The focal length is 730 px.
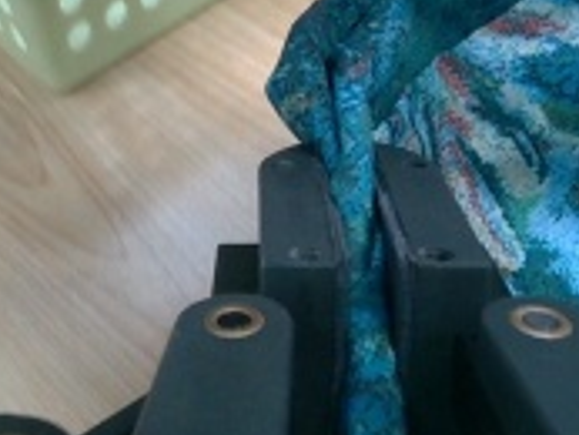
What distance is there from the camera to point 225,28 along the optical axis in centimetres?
26.9

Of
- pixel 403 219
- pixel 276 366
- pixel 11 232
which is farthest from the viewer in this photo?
pixel 11 232

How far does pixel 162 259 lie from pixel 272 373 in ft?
0.504

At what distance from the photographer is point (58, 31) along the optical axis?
0.736ft

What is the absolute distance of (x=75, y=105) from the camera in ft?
0.806

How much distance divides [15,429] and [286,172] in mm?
50

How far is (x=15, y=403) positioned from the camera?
0.188 meters

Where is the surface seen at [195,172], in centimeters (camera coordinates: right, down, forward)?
(-3.0, -1.5, 23.0)

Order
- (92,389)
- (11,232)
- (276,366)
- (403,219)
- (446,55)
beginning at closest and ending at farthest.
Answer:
(276,366)
(403,219)
(446,55)
(92,389)
(11,232)

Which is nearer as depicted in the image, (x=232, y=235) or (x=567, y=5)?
(x=567, y=5)

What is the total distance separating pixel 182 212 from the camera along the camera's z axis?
221 mm

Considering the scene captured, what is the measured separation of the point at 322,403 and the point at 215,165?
0.158 meters

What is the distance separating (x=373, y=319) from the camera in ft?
0.283

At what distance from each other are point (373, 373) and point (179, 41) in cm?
20.5

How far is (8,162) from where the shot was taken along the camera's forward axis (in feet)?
0.760

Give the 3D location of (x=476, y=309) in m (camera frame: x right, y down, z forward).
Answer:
(0.019, 0.009, 0.076)

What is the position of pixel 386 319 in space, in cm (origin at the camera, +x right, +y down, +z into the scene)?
(1.1, 1.2, 8.6)

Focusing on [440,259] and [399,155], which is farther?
[399,155]

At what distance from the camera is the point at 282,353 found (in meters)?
0.065

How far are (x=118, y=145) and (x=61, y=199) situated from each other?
0.085 ft

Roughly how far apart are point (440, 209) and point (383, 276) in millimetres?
11

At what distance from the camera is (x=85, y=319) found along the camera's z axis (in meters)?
0.201

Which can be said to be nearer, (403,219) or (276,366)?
(276,366)
